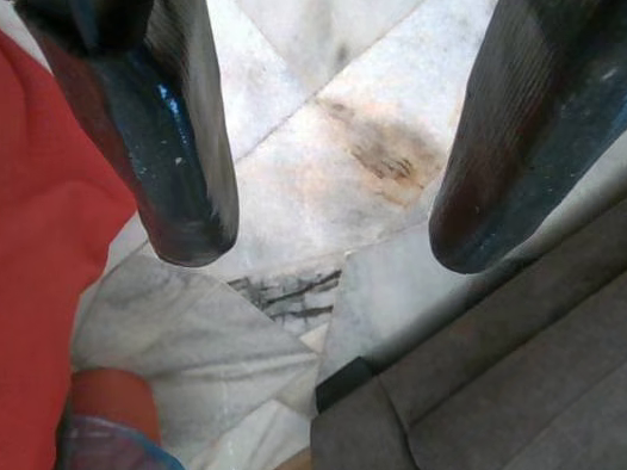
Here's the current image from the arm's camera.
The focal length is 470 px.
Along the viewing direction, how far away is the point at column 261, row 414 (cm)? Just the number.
98.0
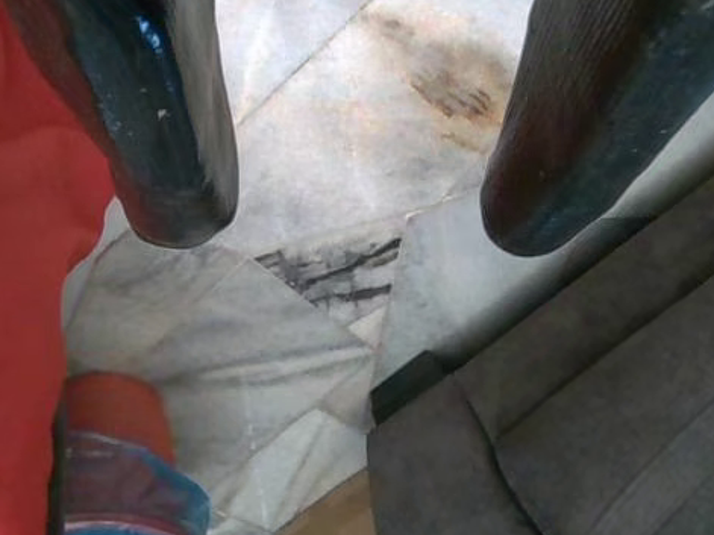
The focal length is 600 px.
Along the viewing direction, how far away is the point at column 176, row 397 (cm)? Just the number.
89.2
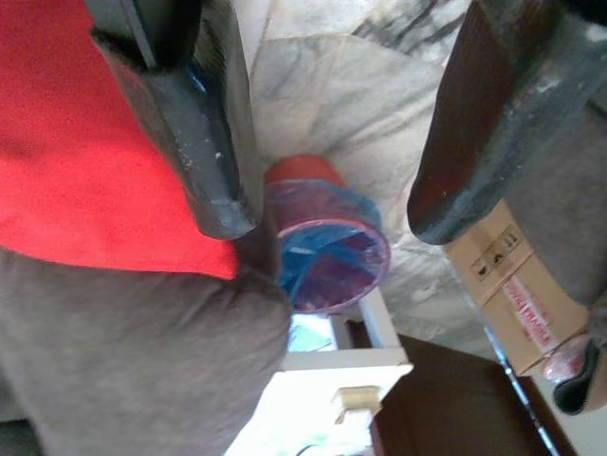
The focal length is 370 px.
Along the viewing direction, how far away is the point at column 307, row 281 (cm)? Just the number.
81.6
